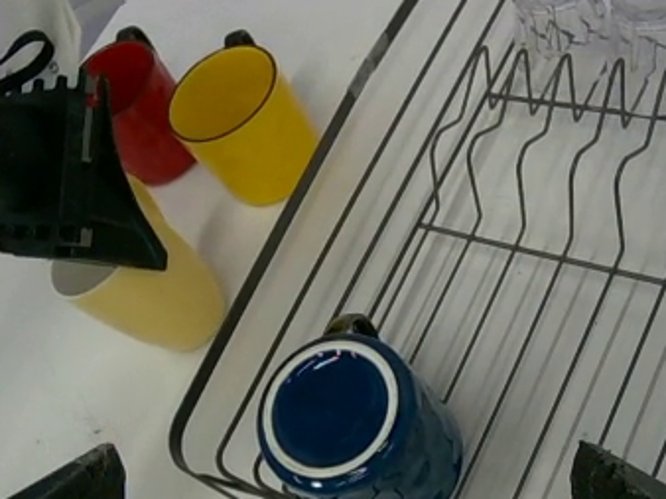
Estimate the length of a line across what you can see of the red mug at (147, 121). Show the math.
Actual size ≈ 11.6 cm
Opposite edges: (116, 42), (170, 180)
Size in the image = √((170 - 116)² + (180 - 42)²) = 148 px
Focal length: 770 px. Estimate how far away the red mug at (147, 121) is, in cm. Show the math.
Depth = focal length · actual size / size in the image = 770 · 11.6 / 148 = 60.4 cm
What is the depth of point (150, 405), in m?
0.554
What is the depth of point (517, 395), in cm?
44.7
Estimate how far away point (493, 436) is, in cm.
44.2
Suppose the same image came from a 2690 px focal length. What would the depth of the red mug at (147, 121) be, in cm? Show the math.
Depth = focal length · actual size / size in the image = 2690 · 11.6 / 148 = 210.8 cm
